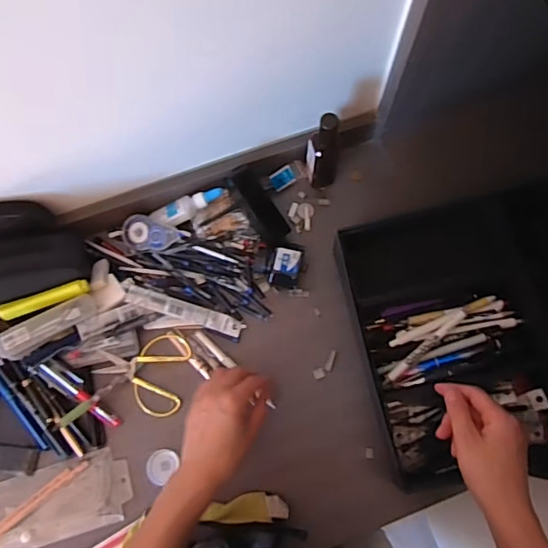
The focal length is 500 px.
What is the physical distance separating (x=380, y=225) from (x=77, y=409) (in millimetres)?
447

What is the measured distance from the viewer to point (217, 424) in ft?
1.64

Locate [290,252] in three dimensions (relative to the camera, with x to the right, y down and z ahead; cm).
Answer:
(2.1, -2.7, 65.2)

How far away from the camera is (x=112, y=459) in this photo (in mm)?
614

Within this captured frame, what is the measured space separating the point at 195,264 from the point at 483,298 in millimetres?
367

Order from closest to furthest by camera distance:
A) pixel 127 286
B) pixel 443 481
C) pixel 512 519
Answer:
pixel 512 519
pixel 443 481
pixel 127 286

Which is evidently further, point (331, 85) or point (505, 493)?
point (331, 85)

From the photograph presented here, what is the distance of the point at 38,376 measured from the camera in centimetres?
61.4

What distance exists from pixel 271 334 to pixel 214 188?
21.0 cm

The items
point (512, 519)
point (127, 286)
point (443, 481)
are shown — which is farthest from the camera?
point (127, 286)

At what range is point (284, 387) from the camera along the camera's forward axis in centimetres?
64.7

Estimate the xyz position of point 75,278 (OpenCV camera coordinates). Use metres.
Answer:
(-0.246, 0.006, 0.622)

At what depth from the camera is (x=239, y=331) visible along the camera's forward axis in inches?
25.90

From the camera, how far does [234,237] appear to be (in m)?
0.69

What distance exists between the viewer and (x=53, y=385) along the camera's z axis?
0.62 metres

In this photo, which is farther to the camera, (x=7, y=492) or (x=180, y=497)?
(x=7, y=492)

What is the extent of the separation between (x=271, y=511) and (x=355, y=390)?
17.7 centimetres

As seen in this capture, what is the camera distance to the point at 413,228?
668 mm

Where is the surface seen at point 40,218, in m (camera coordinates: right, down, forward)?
(-0.288, -0.069, 0.620)

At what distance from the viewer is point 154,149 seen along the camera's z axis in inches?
27.67

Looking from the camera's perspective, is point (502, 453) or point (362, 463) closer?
point (502, 453)

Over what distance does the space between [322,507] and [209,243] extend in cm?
36.3

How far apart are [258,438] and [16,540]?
1.002 ft
